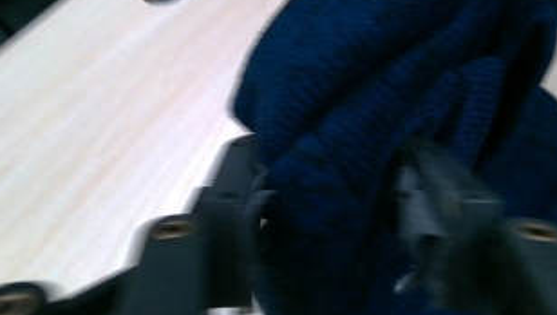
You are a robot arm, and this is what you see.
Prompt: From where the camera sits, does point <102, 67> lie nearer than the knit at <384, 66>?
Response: no

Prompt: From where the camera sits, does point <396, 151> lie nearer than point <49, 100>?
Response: yes

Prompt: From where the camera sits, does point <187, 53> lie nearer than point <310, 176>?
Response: no

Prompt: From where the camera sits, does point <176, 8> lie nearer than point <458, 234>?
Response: no

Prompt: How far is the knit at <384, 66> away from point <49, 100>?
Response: Close to 0.330 metres.

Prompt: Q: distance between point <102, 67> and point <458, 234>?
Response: ~0.345 metres

